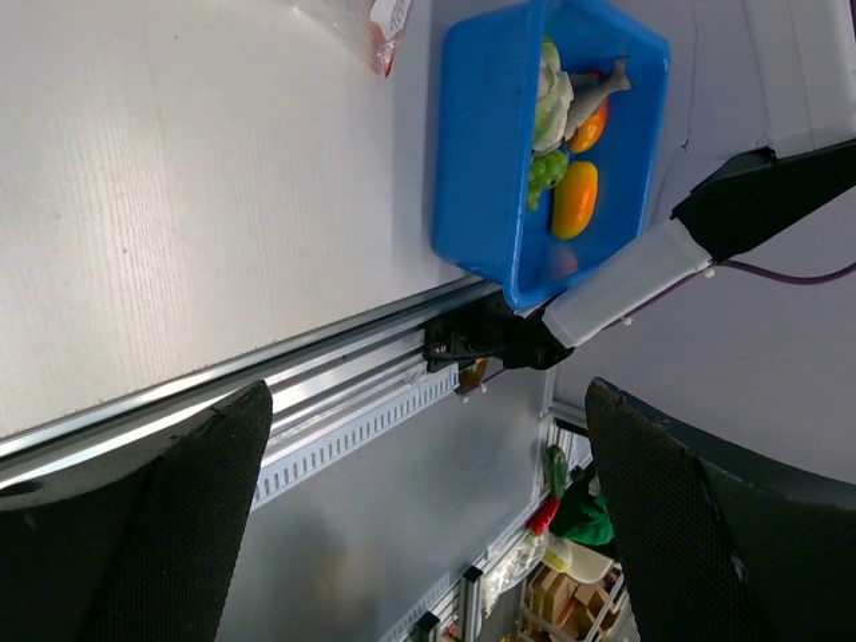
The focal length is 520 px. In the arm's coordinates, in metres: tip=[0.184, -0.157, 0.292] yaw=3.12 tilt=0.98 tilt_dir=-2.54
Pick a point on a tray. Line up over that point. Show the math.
Tray: at (482, 147)
Where the gripper would land: (68, 243)
Gap right in the picture ≈ 0.355 m
Gap up in the picture ≈ 0.042 m
Picture right, in the arm's axes = (cos(yaw), sin(yaw)) = (cos(3.12), sin(3.12)) = (-1.000, 0.022)
Picture up, in the arm's axes = (-sin(yaw), cos(yaw)) = (-0.022, -1.000)
Move = gap right × picture right + gap up × picture up = 0.355 × (-1.000, 0.022) + 0.042 × (-0.022, -1.000) = (-0.356, -0.034) m
New position = tip + move = (0.184, -0.157) + (-0.356, -0.034) = (-0.172, -0.191) m
Distance to move = √((-0.356)² + (-0.034)²) = 0.358 m
Lined up to begin with (within 0.02 m)? 0.358 ≥ 0.02, so no
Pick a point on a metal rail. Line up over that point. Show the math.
Metal rail: at (321, 388)
Where the gripper would land: (68, 243)
Gap right in the picture ≈ 0.186 m
Gap up in the picture ≈ -0.183 m
Picture right, in the arm's axes = (cos(yaw), sin(yaw)) = (cos(3.12), sin(3.12)) = (-1.000, 0.022)
Picture up, in the arm's axes = (-sin(yaw), cos(yaw)) = (-0.022, -1.000)
Move = gap right × picture right + gap up × picture up = 0.186 × (-1.000, 0.022) + (-0.183) × (-0.022, -1.000) = (-0.182, 0.187) m
New position = tip + move = (0.184, -0.157) + (-0.182, 0.187) = (0.002, 0.030) m
Distance to move = √((-0.182)² + 0.187²) = 0.261 m
Lined up to begin with (within 0.02 m)? 0.261 ≥ 0.02, so no
